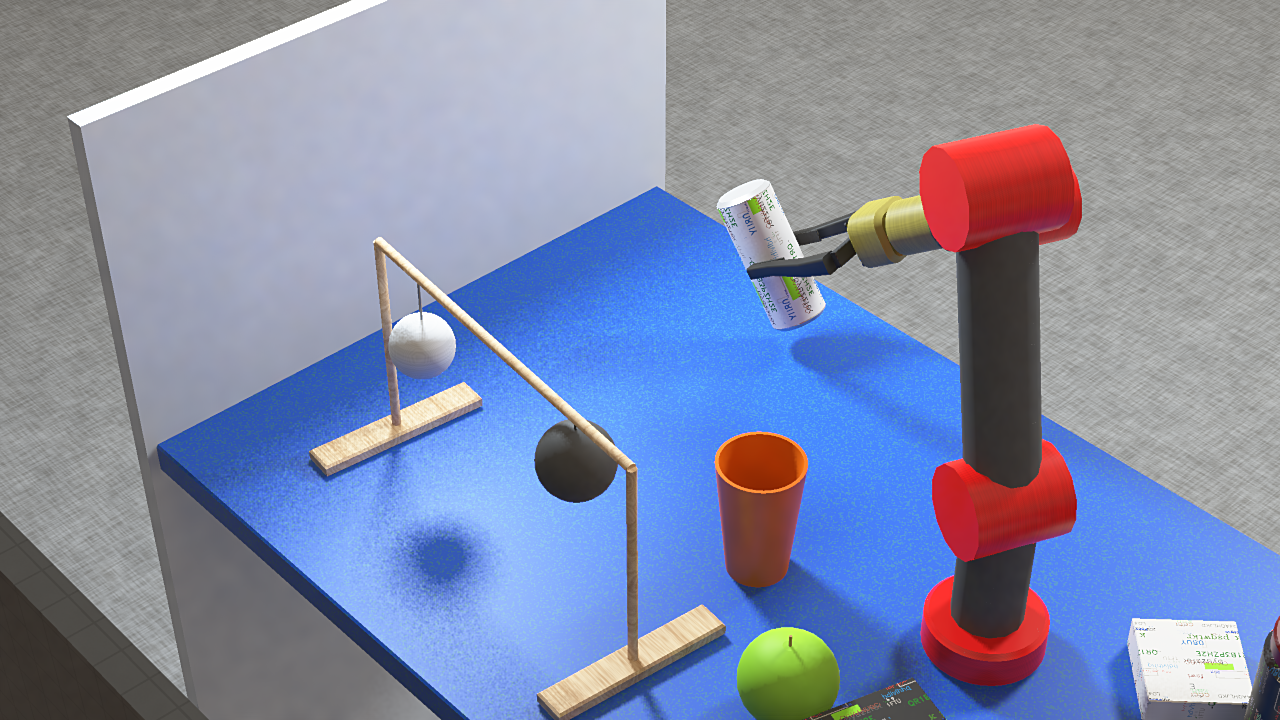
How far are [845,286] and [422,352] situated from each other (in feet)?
5.412

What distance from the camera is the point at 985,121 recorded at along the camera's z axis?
3.606m

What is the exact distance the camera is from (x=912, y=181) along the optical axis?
3.456m

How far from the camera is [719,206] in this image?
1.838 meters

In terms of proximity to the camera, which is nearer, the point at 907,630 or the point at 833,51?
the point at 907,630

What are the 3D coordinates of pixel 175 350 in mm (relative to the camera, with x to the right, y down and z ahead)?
(-401, -8, 1756)

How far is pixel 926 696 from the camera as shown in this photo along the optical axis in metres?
1.508

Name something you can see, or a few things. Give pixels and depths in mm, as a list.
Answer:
- ball (573, 463): 1494 mm
- box (1189, 669): 1540 mm

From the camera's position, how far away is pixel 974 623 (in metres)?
1.553

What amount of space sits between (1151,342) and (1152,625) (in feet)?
5.229

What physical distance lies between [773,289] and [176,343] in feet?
1.742

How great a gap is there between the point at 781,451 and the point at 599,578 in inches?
7.19

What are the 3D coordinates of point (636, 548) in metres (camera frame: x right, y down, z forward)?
(-0.003, 0.139, 1.499)

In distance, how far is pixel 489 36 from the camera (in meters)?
1.843

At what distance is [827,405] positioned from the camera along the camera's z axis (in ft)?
6.012

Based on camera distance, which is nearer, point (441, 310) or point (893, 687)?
point (893, 687)

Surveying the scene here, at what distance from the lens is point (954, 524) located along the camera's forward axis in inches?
59.13

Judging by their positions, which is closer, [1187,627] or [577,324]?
[1187,627]
